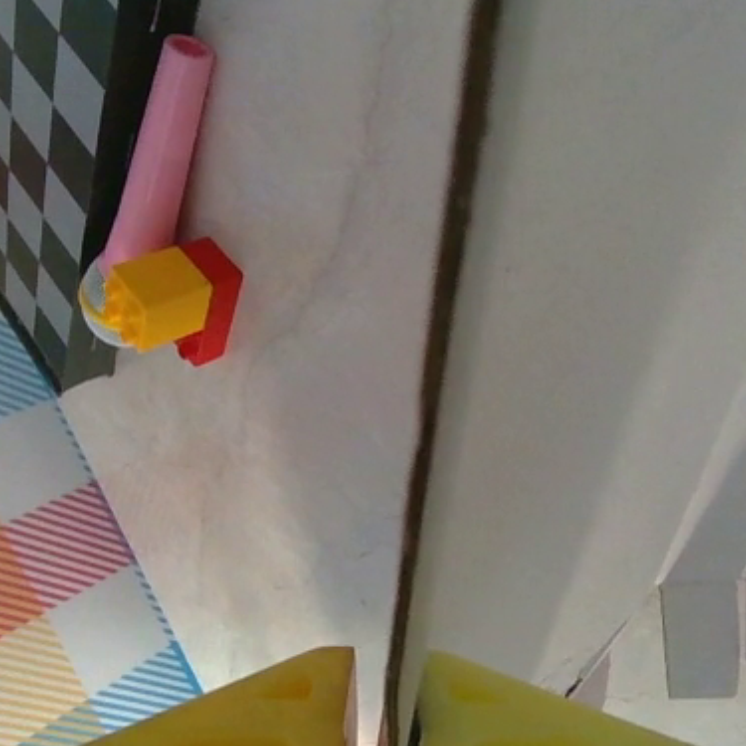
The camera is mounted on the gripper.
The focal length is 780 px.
Verify: TCP axis passes within 51 mm of the pink cylinder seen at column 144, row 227. True or false?
=> False
By how much should the gripper move forward to bring its tips level with the checkerboard seen at column 60, row 4?
=> 321 mm
In the tool frame, what's the up-or-down component of the offset to the checkerboard seen at column 60, row 4 from the tool axis?
=> 76 mm up
Is the checkerboard seen at column 60, row 4 positioned to the left or right of the gripper in this frame?
=> Left
Advance the TCP 220 mm along its approach direction: would it remain short of the pink cylinder? True or false?
=> True
